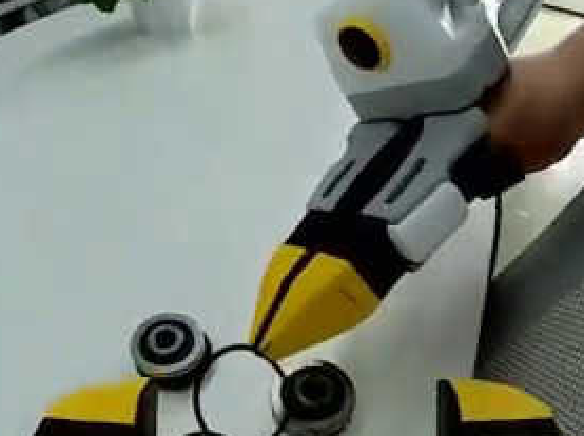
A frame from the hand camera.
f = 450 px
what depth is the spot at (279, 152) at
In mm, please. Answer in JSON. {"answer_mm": 411}
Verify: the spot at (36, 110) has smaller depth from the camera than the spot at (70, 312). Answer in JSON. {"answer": false}
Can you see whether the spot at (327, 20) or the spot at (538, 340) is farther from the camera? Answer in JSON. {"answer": "spot at (538, 340)"}
